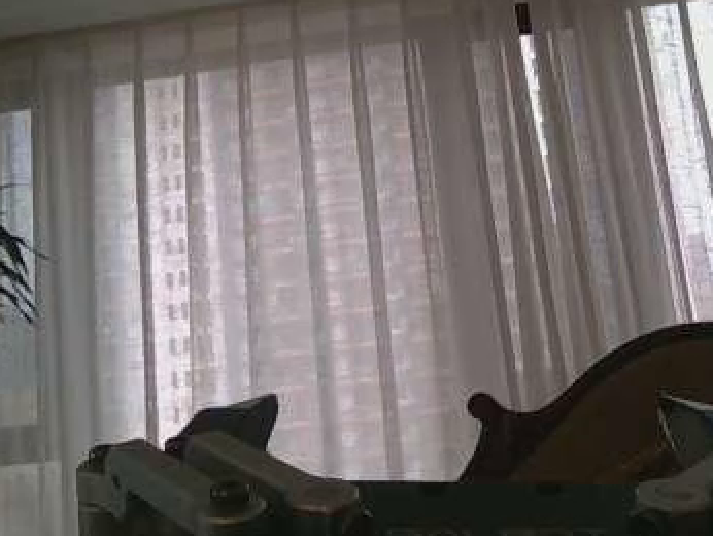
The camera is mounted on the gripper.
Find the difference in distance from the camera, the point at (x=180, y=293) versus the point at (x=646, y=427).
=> About 0.96 meters.
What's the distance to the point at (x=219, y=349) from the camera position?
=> About 2.58 meters.
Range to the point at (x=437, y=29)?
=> About 2.58 meters.
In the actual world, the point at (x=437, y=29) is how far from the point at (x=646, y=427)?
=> About 1.48 meters.
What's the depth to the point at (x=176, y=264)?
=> About 2.64 meters.
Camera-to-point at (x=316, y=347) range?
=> About 2.51 meters.
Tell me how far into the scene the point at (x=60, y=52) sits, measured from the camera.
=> About 2.85 meters.
